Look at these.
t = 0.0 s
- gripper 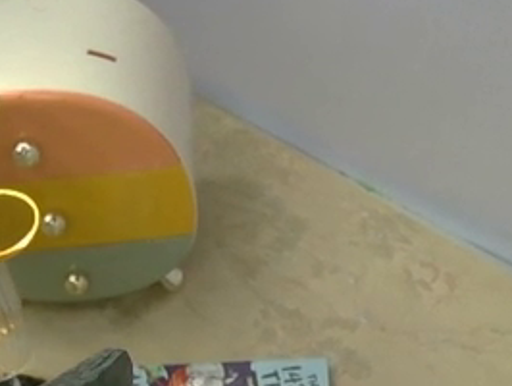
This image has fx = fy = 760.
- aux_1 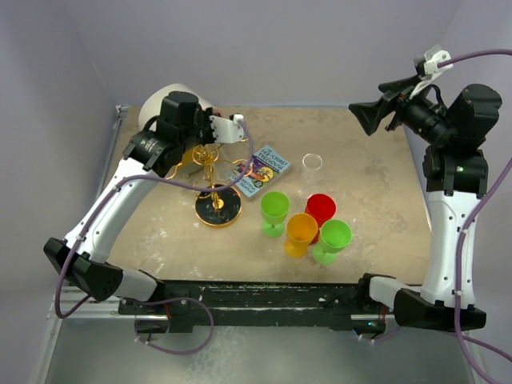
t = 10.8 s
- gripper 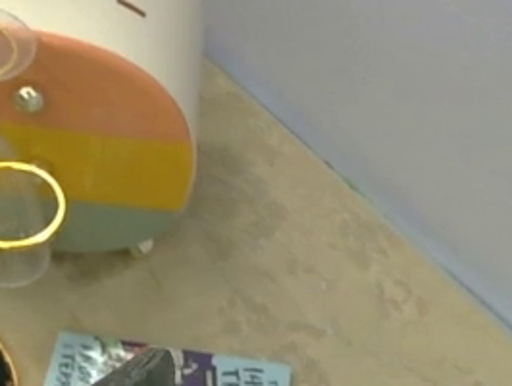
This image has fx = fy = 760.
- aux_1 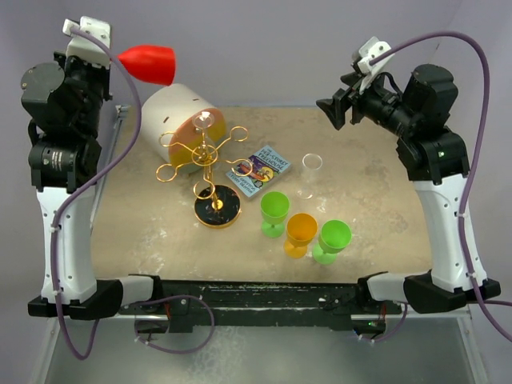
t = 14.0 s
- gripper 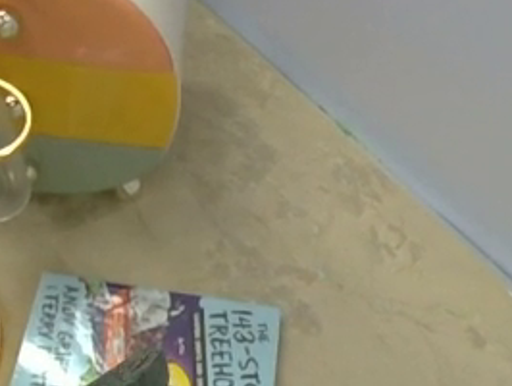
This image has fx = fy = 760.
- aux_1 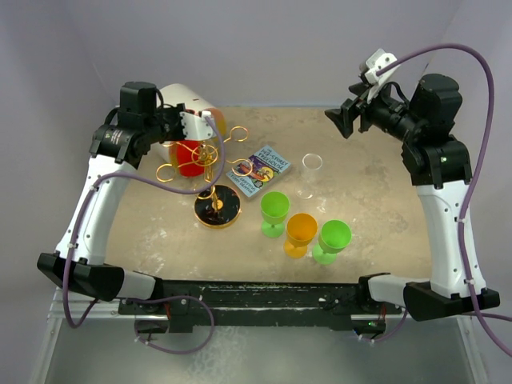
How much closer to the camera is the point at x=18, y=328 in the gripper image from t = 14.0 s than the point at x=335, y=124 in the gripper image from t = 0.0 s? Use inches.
9.1 in

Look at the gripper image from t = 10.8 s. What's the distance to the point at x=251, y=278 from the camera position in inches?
28.8 in

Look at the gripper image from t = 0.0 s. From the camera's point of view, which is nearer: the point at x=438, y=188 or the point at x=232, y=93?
The point at x=438, y=188

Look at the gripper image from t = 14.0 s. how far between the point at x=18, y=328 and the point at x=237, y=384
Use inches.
7.1 in

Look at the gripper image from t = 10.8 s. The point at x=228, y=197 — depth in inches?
31.1 in

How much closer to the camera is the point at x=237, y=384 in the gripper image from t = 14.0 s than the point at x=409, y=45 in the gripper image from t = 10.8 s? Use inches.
4.3 in

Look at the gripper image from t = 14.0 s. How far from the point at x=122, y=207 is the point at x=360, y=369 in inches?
10.3 in

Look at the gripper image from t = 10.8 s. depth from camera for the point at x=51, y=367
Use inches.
24.5 in

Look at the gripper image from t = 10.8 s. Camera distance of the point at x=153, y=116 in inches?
22.3 in

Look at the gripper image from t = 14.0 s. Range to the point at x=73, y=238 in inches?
26.9 in

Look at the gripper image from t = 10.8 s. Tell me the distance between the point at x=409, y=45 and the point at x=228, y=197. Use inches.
9.3 in

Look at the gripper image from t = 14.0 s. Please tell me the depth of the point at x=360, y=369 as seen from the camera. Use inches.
25.4 in

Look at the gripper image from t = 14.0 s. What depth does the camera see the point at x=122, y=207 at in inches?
27.9 in

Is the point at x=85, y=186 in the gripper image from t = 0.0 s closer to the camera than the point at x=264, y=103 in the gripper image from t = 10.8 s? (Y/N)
Y

